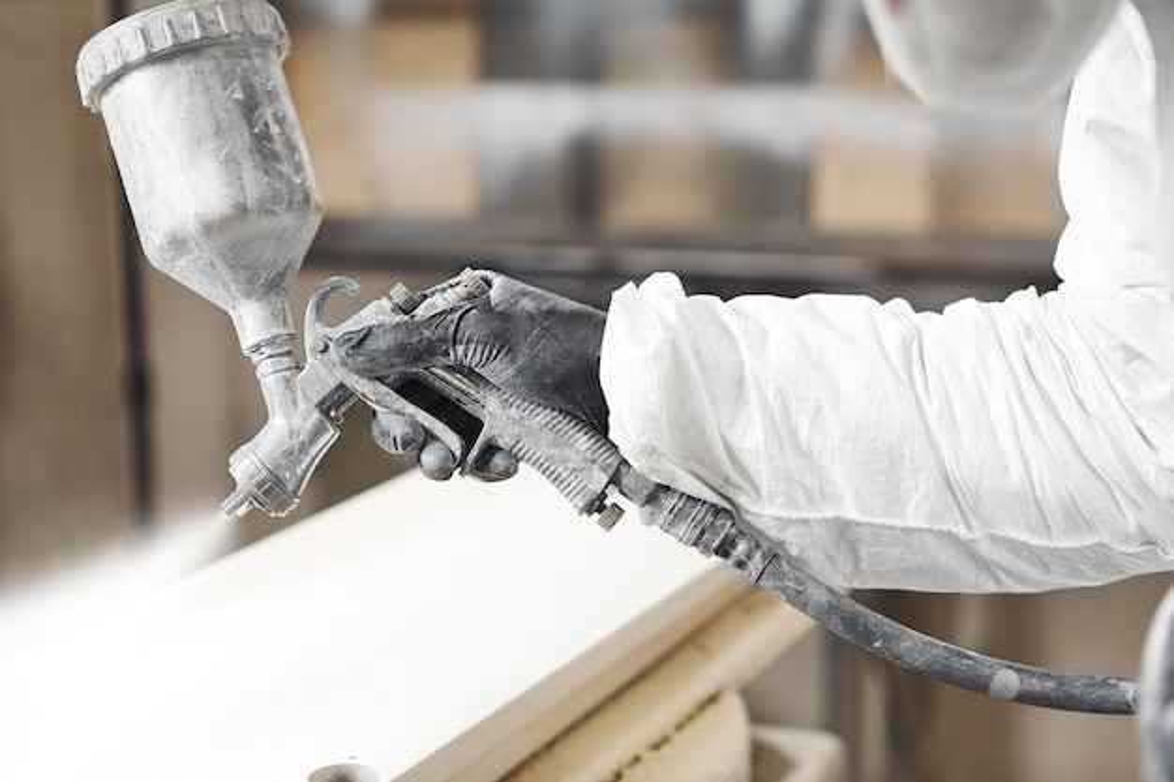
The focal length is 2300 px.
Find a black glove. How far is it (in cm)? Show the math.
Pixel: (494, 351)
Endpoints: (344, 366), (601, 344)
Size in the image = √((601 - 344)² + (366 - 344)²) = 258 px
True size ≈ 15.5 cm
Depth = focal length · true size / size in the image = 2300 · 15.5 / 258 = 138.2 cm
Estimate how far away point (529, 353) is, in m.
1.38
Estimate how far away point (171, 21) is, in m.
1.37
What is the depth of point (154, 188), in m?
1.40
